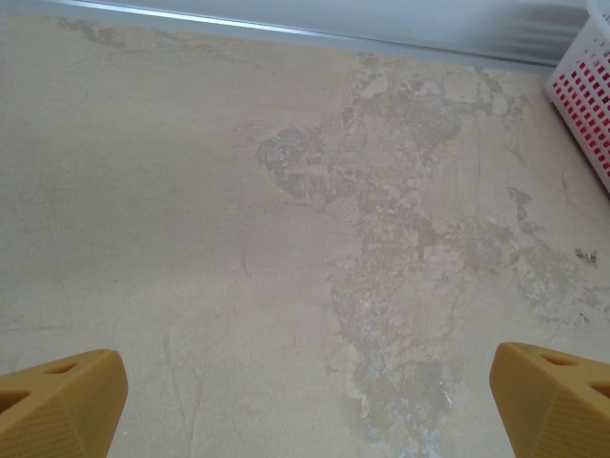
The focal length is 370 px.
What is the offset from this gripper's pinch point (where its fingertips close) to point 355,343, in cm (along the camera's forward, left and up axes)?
(18.2, -3.9, -5.3)

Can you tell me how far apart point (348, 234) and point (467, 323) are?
0.414 ft

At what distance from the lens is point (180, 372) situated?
0.23 metres

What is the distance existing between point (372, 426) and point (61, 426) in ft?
0.75

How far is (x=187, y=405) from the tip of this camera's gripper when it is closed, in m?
0.17

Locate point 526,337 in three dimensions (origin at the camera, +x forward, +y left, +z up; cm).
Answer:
(32.4, -19.9, -9.7)

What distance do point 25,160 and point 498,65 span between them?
55.1 centimetres

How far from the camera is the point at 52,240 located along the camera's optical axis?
244 millimetres

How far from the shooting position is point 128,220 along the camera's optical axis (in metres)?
0.27

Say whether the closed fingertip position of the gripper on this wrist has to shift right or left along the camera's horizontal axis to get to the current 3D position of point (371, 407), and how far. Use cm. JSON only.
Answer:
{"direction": "right", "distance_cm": 4.8}

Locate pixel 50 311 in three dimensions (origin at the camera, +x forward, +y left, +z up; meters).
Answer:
(0.227, 0.155, -0.052)

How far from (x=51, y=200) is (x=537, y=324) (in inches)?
16.09

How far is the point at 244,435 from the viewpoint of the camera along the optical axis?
0.23 meters

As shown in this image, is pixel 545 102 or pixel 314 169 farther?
pixel 545 102

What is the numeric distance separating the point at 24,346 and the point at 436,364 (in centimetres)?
28.0

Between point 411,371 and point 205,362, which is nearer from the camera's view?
point 205,362

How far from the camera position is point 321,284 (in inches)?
11.34

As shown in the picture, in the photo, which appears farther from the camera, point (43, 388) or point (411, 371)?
point (411, 371)

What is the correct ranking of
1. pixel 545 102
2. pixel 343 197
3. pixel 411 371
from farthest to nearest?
pixel 545 102
pixel 343 197
pixel 411 371

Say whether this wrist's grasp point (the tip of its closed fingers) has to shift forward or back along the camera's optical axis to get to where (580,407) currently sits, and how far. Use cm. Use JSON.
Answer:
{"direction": "back", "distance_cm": 2.9}

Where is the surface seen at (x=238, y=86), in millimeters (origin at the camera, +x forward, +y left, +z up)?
(349, 59, 132)

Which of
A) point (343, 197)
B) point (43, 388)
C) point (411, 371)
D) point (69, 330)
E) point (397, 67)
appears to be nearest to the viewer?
point (43, 388)

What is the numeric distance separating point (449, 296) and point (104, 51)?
14.49 inches

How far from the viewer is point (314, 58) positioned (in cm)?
39.7

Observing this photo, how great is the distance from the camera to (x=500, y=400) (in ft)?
0.30

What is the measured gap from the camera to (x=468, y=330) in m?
0.31

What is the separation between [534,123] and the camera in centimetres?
46.7
